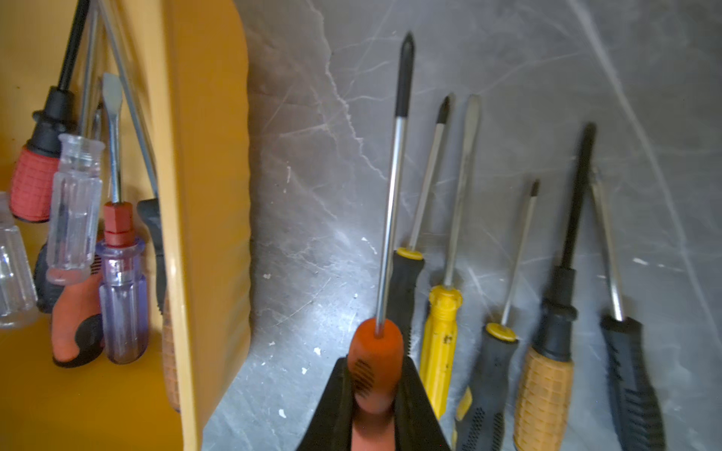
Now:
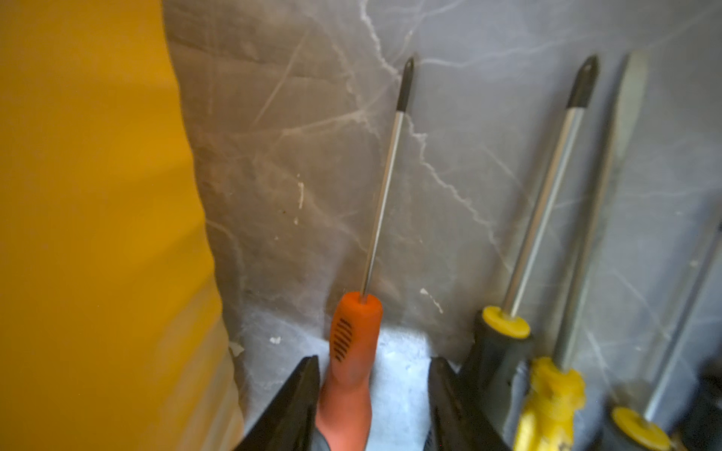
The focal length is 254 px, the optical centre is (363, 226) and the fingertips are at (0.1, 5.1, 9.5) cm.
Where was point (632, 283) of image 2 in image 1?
[490, 233]
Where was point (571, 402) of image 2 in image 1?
[449, 305]
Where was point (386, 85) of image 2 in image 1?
[339, 109]
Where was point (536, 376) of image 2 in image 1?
[432, 293]
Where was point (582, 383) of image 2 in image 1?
[459, 296]
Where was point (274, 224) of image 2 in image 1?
[271, 193]
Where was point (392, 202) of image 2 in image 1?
[343, 179]
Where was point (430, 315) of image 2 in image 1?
[368, 256]
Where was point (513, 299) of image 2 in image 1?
[414, 240]
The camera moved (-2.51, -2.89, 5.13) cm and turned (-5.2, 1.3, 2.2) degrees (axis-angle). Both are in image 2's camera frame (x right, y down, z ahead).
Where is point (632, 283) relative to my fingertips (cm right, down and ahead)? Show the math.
In image 1: (490, 233)
Lens distortion: small
Without the rotation = (490, 233) rotated by (5.2, -1.3, -2.2) degrees = (483, 205)
Parallax in x = 483 − 632 = -149 px
Pixels from centre = 483 − 363 = 120 px
Depth = (focal length × move right − pixels from centre × move ahead) ÷ parallax = (254 × (-2.51) − 120 × 5.13) ÷ (-149) = (-637.54 − 615.6) ÷ (-149) = -1253.14 ÷ (-149) = 8.4 cm
Right of the camera = (x − centre x) × depth ÷ focal length = (632 − 363) × 8.4 ÷ 254 = 8.9 cm
Down from the camera = (y − centre y) × depth ÷ focal length = (283 − 226) × 8.4 ÷ 254 = 1.9 cm
Offset = (right, down, depth) − fingertips = (8.9, 1.9, 8.4) − (0.1, 5.1, 9.5) = (8.8, -3.2, -1.1) cm
If I closed now, would that point be between the fingertips? no
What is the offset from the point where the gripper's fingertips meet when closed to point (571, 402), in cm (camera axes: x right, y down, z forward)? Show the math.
In image 1: (449, 305)
Lens distortion: small
Without the rotation = (449, 305) rotated by (5.2, -1.3, -2.2) degrees = (443, 277)
Parallax in x = 443 − 571 = -128 px
Pixels from centre = 443 − 363 = 80 px
Depth = (focal length × move right − pixels from centre × move ahead) ÷ parallax = (254 × (-2.51) − 80 × 5.13) ÷ (-128) = (-637.54 − 410.4) ÷ (-128) = -1047.94 ÷ (-128) = 8.2 cm
Right of the camera ≈ 6.7 cm
Down from the camera ≈ 5.4 cm
Offset = (right, down, depth) − fingertips = (6.7, 5.4, 8.2) − (0.1, 5.1, 9.5) = (6.6, 0.3, -1.3) cm
If I closed now, would that point be between the fingertips? no
